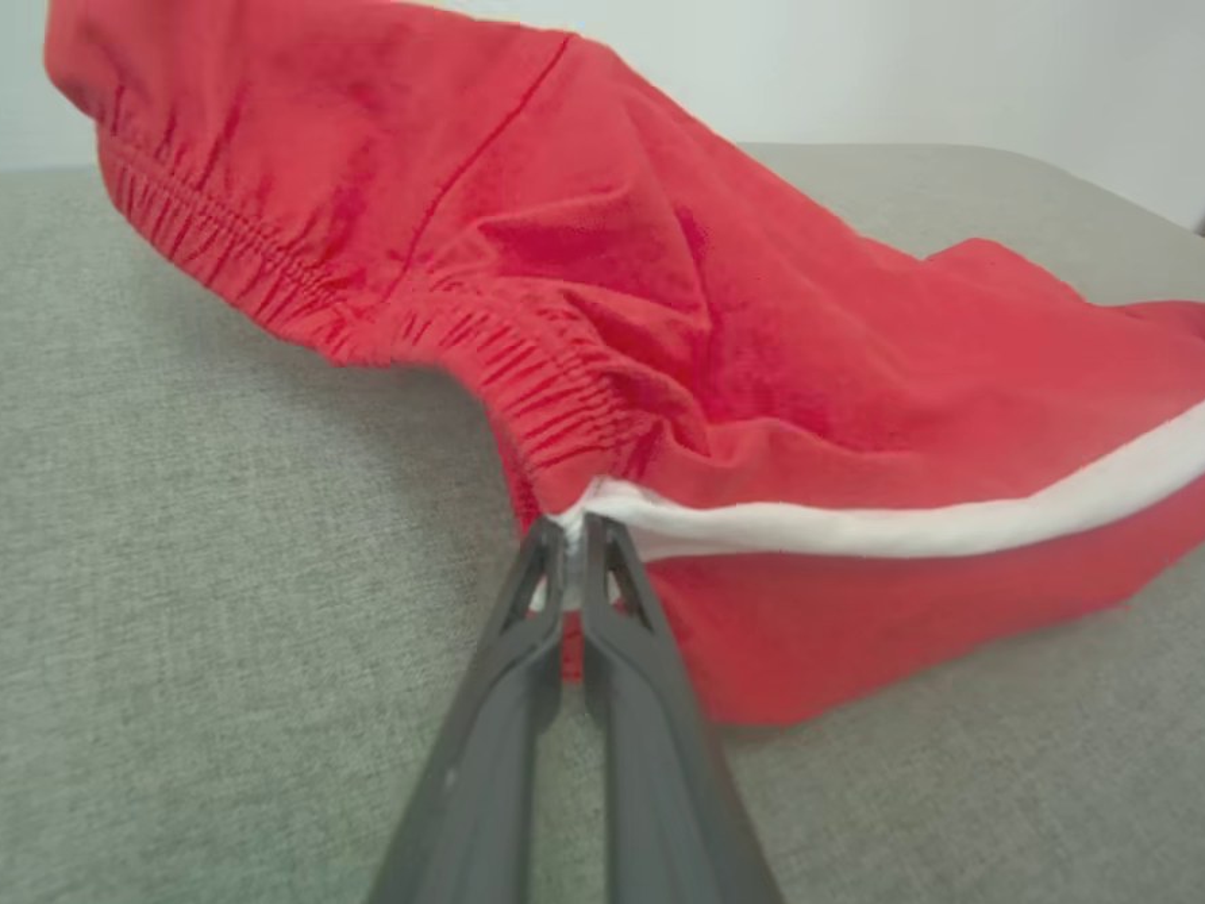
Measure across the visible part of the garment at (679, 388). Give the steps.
Actual size ≈ 31.2 cm
Endpoints: (102, 169), (1159, 571)
Size in the image = √((1159 − 102)² + (571 − 169)²) = 1131 px
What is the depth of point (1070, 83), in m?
0.715
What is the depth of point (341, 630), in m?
0.135
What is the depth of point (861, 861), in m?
0.127
